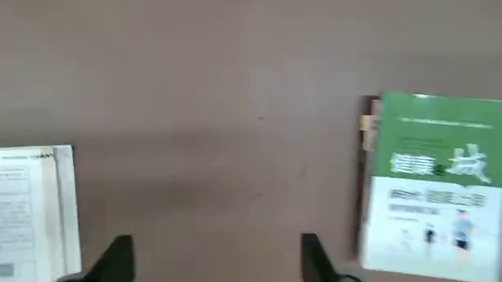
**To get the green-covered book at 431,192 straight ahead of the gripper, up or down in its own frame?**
down

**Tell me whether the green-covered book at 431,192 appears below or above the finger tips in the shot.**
above

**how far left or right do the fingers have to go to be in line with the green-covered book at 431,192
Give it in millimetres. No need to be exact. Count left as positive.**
-263

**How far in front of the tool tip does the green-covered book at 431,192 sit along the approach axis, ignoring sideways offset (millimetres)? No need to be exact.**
259

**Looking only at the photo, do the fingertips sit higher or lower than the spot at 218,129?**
lower

